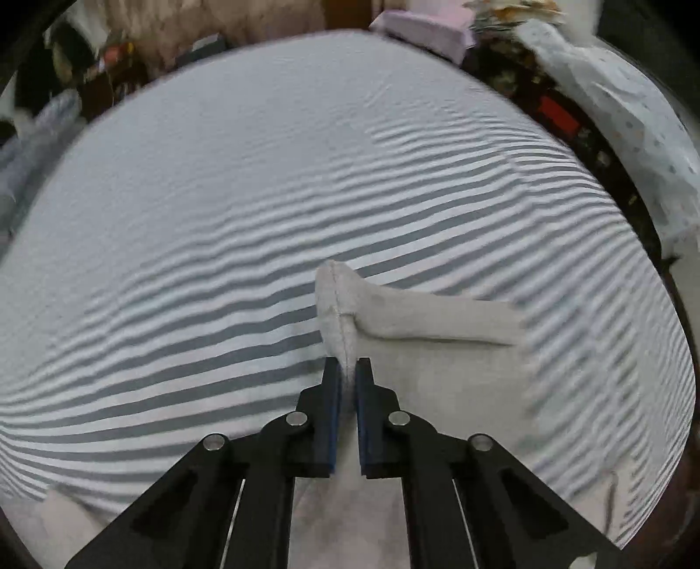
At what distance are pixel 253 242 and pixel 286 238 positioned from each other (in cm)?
2.5

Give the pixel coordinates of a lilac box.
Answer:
[424, 30]

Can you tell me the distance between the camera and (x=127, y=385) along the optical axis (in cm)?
13.3

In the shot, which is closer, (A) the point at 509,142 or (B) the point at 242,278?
(B) the point at 242,278

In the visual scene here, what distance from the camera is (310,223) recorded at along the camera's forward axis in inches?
7.32

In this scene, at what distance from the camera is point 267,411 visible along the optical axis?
132 mm

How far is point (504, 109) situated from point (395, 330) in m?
0.420

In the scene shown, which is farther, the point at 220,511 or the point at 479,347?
the point at 479,347

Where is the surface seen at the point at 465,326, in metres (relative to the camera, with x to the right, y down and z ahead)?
(0.067, 0.017, 0.146)

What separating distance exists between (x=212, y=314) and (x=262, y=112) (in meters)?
0.279

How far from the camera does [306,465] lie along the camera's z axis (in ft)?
0.213

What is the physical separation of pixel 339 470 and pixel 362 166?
223 millimetres

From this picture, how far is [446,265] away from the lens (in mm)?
169

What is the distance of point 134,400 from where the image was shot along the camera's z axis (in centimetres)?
12.9

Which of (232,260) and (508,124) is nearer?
(232,260)

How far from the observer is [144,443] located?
117mm

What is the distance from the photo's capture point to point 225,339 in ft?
0.490

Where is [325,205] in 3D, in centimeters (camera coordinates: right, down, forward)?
(-1.8, -6.9, 19.4)

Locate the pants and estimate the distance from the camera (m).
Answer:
(437, 376), 0.137 m
